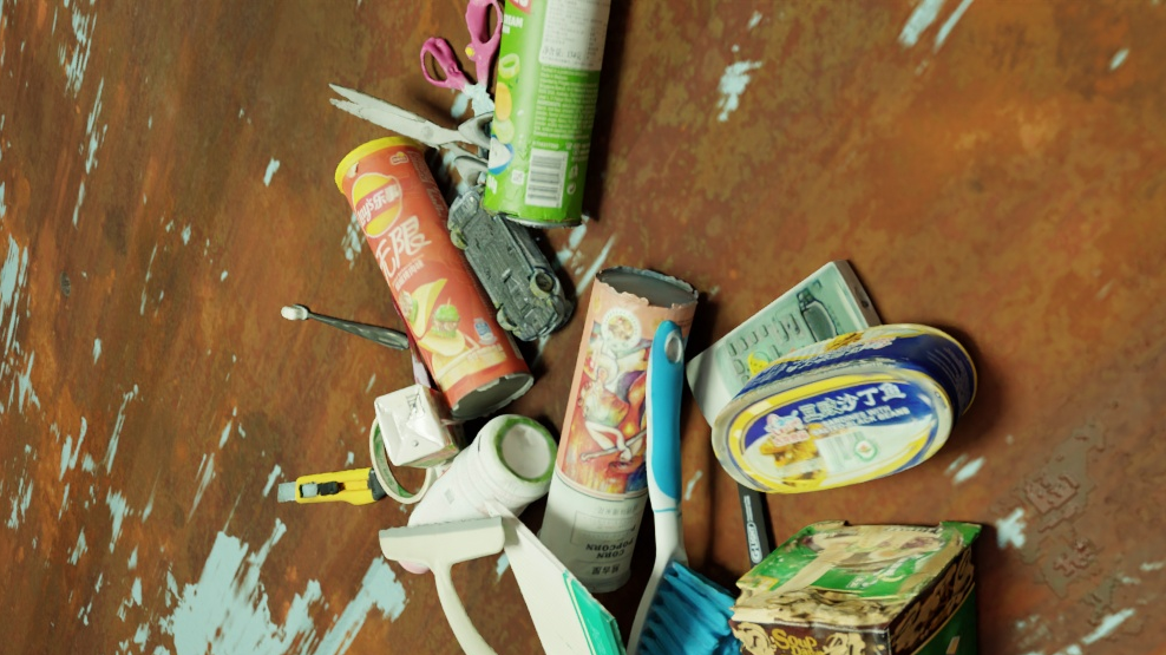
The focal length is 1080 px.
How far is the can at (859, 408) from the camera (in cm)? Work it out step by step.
Edges: (713, 448), (976, 373)
Real span across the line of sight ~ 15.4 cm
Span in pixels = sqrt((976 - 713)**2 + (448 - 373)**2) = 273 px
Distance from the camera = focal length * real span / span in pixels = 1080 * 15.4 / 273 = 60.9 cm
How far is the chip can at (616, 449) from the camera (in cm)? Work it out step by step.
Edges: (651, 270), (575, 577)
Real span across the line of sight ~ 21.4 cm
Span in pixels = sqrt((651 - 575)**2 + (577 - 270)**2) = 316 px
Distance from the camera = focal length * real span / span in pixels = 1080 * 21.4 / 316 = 73.1 cm
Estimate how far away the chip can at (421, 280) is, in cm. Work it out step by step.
Edges: (371, 142), (496, 412)
Real span across the line of sight ~ 22.7 cm
Span in pixels = sqrt((496 - 371)**2 + (412 - 142)**2) = 298 px
Distance from the camera = focal length * real span / span in pixels = 1080 * 22.7 / 298 = 82.3 cm
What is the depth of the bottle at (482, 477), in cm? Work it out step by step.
Edges: (518, 414), (417, 526)
Real span across the line of sight ~ 11.9 cm
Span in pixels = sqrt((518 - 417)**2 + (526 - 414)**2) = 151 px
Distance from the camera = focal length * real span / span in pixels = 1080 * 11.9 / 151 = 85.1 cm
